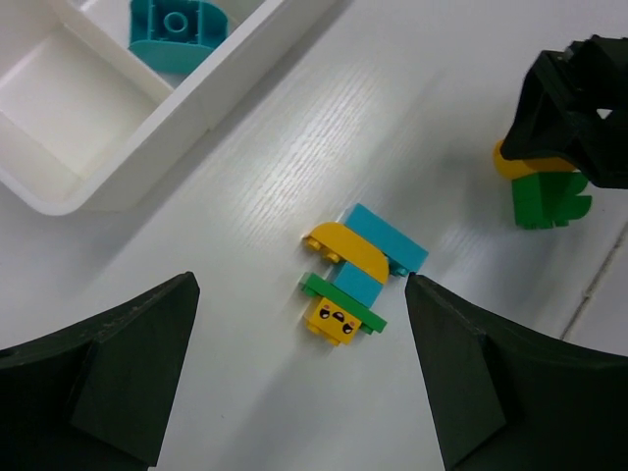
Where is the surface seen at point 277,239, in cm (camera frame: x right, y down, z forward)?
(-3.0, 0.3, 28.5)

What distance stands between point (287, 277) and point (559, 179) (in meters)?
0.224

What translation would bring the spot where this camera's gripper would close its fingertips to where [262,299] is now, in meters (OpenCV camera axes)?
(-0.033, 0.028, 0.131)

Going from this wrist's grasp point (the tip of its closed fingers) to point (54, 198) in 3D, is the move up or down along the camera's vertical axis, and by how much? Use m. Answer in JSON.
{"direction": "up", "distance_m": 0.037}

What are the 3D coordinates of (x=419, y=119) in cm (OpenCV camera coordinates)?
(8.3, -9.5, 31.4)

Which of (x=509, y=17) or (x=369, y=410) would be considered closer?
(x=369, y=410)

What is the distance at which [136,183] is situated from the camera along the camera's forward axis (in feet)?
0.760

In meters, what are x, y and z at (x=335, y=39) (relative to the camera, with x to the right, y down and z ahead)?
(0.014, -0.157, 0.307)

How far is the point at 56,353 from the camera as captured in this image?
0.242 ft

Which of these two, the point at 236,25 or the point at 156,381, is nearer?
the point at 156,381

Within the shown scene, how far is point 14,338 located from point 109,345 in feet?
0.743

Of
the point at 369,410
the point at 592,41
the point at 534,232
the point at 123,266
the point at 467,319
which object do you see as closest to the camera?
the point at 467,319

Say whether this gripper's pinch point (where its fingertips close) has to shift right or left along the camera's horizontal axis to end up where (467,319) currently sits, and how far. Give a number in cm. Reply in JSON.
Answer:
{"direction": "right", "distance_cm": 4.4}

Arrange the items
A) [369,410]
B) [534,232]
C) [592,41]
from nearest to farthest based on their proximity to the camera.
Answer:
1. [592,41]
2. [369,410]
3. [534,232]

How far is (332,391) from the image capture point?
0.283m

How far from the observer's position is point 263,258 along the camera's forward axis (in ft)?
0.927

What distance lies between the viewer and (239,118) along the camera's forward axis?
0.288 meters

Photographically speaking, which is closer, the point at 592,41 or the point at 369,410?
the point at 592,41

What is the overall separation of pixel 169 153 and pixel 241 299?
111 millimetres

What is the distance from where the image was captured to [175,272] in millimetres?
271

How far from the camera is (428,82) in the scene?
0.318m

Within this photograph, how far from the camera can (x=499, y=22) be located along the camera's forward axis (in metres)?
0.335

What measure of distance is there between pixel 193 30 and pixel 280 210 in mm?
132

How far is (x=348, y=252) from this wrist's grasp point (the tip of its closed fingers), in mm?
117

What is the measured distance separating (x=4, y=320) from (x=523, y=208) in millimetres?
387

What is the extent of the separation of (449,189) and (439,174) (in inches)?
0.61

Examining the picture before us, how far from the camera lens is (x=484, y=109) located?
325 millimetres
